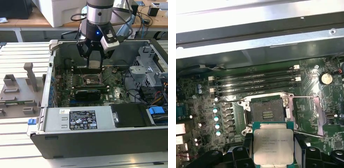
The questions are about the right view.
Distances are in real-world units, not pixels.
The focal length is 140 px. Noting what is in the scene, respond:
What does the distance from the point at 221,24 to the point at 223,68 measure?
9.5 centimetres

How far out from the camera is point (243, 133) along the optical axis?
254 millimetres

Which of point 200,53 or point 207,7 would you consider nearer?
point 200,53

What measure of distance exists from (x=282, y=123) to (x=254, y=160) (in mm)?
49

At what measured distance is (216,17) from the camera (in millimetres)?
280

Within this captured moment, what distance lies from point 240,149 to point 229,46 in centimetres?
8.2

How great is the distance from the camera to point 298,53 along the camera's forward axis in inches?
8.02

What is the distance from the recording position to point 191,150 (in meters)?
0.251

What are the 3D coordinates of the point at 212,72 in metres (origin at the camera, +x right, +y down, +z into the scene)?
(-0.087, -0.021, 0.256)

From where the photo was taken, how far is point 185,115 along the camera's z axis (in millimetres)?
258

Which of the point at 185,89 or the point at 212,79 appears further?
the point at 185,89

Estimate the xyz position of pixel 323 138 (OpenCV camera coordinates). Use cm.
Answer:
(11.8, 10.0, 25.0)

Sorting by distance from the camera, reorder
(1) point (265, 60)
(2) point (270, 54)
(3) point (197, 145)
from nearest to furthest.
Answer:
(2) point (270, 54), (1) point (265, 60), (3) point (197, 145)

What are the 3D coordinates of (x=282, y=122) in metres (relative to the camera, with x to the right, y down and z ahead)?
(0.025, 0.043, 0.154)

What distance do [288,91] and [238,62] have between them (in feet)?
0.339

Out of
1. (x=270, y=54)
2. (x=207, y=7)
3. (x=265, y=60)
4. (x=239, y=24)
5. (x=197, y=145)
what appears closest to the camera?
(x=239, y=24)

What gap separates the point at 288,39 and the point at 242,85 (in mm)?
164

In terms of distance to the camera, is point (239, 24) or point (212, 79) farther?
point (212, 79)

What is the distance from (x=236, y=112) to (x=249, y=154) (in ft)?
0.476

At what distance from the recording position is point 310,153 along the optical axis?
103 millimetres

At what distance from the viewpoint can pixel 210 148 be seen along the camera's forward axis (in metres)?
0.258

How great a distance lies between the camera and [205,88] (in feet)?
0.850

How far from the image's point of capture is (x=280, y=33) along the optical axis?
0.104 meters
